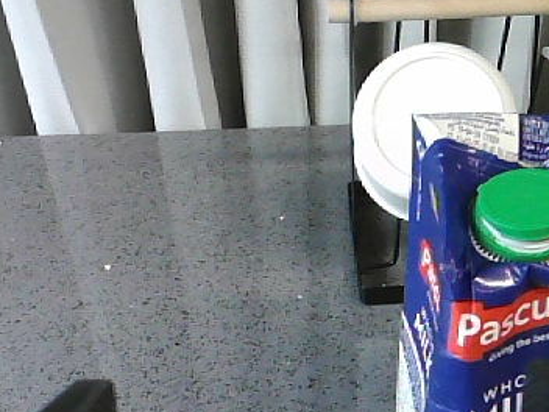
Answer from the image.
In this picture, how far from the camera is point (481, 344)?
Maybe 22.6 centimeters.
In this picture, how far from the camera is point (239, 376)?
Maybe 43.7 centimeters.
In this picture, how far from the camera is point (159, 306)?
Maybe 49.4 centimeters.
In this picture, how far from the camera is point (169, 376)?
Maybe 44.2 centimeters.
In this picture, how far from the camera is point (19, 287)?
Maybe 52.2 centimeters.
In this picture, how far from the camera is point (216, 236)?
Maybe 55.3 centimeters.
